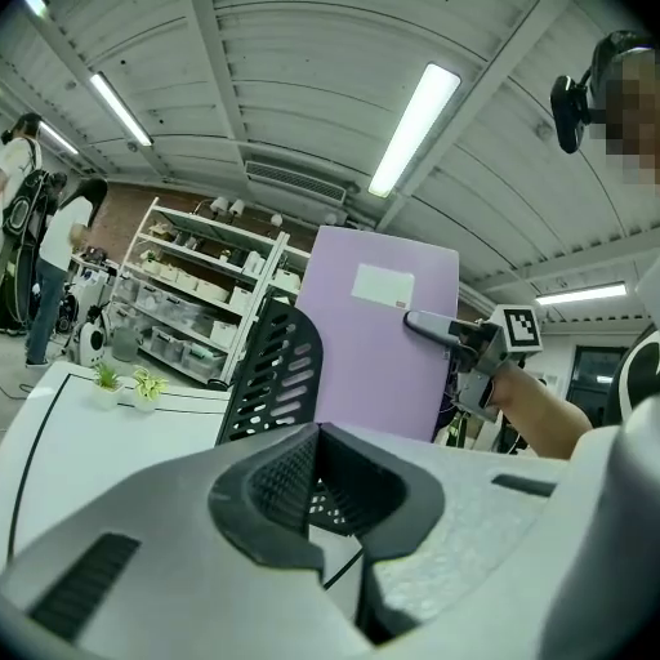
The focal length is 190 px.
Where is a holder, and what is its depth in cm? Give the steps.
Position in the image: (275, 374)
Edge pixels: (241, 368), (318, 392)
Span in pixels = sqrt((318 - 241)^2 + (392 - 368)^2) = 81 px
Real span ≈ 12.1 cm
Distance from the camera = focal length * real span / span in pixels = 190 * 12.1 / 81 = 28.4 cm
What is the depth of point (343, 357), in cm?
27.8
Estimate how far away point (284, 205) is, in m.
2.542
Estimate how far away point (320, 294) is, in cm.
29.7
